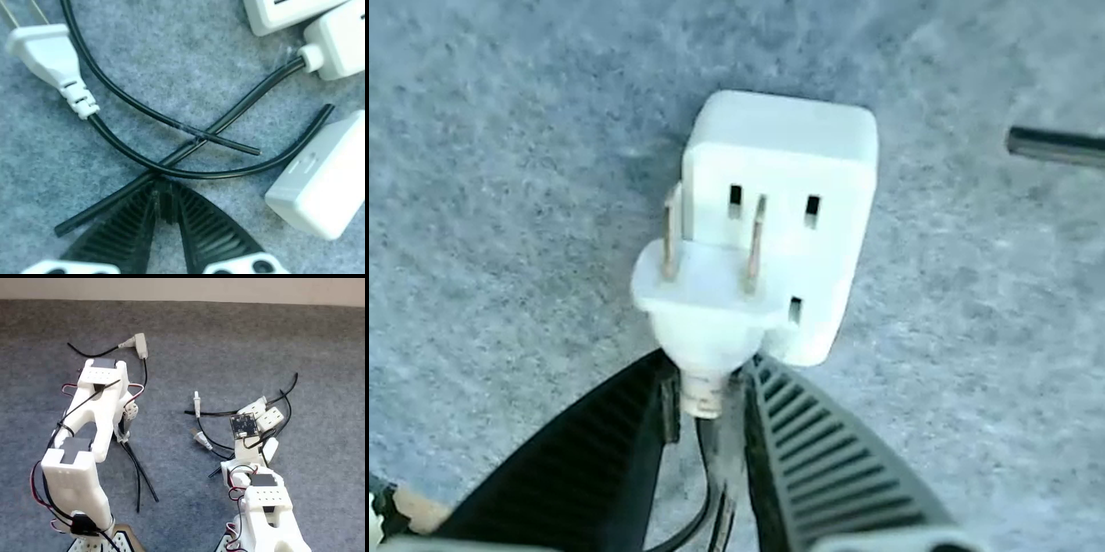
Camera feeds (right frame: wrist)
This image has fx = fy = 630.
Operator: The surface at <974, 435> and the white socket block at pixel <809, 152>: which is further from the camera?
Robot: The surface at <974, 435> is the farther one.
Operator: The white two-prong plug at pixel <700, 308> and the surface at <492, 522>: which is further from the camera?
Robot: The white two-prong plug at pixel <700, 308> is the farther one.
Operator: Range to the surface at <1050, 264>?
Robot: The surface at <1050, 264> sits about 11.4 centimeters away.
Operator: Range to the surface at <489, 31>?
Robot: Looks like 10.8 centimeters.
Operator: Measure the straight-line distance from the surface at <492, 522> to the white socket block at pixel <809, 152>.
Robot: 7.0 centimeters or so.
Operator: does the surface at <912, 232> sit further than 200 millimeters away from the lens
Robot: no
